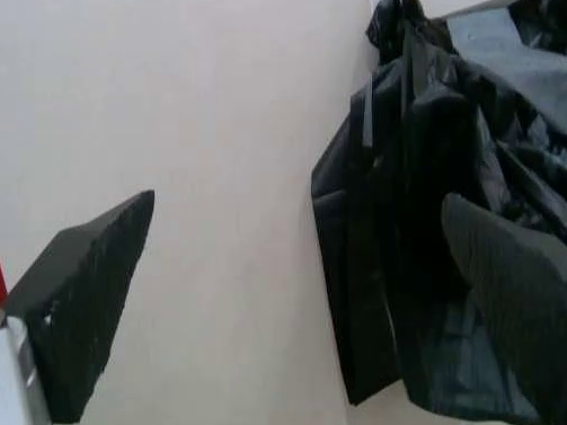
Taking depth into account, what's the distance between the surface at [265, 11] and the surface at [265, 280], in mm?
Somewhere around 288 millimeters.
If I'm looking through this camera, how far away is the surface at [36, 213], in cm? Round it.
That's 49 centimeters.
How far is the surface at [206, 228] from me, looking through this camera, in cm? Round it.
I'd say 53 centimeters.
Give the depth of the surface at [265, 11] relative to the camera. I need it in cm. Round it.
Roughly 50 centimeters.
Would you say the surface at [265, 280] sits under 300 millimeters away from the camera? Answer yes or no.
no
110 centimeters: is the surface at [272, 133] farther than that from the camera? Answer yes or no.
no
